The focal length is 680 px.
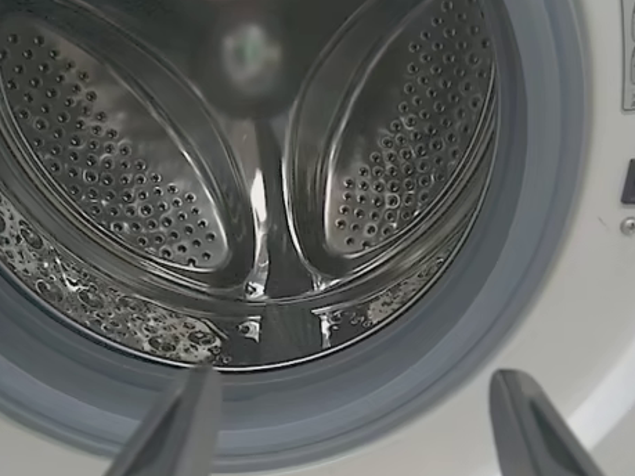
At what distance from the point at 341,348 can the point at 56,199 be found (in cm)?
15.9

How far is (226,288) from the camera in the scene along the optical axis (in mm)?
358

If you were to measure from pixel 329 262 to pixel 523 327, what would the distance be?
0.102 m

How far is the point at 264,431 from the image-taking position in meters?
0.344

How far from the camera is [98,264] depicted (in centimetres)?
34.5

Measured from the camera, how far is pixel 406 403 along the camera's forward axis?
32.9 centimetres

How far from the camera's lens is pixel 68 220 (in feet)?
1.144

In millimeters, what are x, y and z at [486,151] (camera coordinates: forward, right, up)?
(295, 73, 37)

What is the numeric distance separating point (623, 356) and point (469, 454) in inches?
3.64

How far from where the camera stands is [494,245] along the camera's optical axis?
299 millimetres

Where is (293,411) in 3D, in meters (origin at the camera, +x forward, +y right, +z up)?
(0.341, -0.012, -0.089)

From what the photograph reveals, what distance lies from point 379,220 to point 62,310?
160 millimetres

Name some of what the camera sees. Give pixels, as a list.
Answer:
- drum (227, 110)

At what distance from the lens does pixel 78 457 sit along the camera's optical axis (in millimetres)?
343

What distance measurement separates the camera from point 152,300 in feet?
1.135
